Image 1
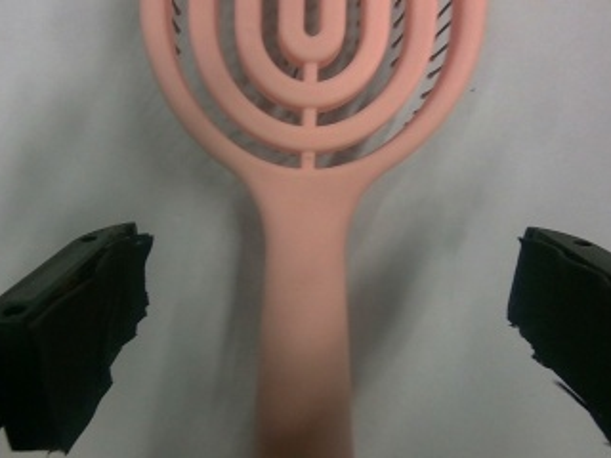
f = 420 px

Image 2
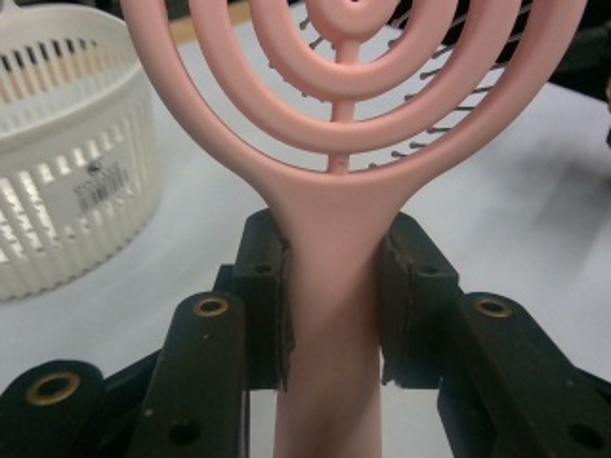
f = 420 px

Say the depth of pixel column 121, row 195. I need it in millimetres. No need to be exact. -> 222 mm
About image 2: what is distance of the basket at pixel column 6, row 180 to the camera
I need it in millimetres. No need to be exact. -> 169 mm
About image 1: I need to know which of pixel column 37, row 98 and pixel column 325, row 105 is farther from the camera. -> pixel column 37, row 98
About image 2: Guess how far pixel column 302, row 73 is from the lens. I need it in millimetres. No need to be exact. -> 73 mm
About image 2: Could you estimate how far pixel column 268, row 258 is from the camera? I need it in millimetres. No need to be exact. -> 79 mm
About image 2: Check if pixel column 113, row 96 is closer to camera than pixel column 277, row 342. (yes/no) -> no
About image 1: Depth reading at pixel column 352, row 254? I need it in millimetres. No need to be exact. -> 126 mm
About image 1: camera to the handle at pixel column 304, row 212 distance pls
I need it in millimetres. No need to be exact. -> 94 mm
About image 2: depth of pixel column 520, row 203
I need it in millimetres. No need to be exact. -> 326 mm
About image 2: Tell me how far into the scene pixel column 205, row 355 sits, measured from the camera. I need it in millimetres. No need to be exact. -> 59 mm
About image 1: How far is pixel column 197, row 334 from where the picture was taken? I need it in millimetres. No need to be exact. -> 126 mm
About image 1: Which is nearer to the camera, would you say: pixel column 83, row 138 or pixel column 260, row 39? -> pixel column 260, row 39
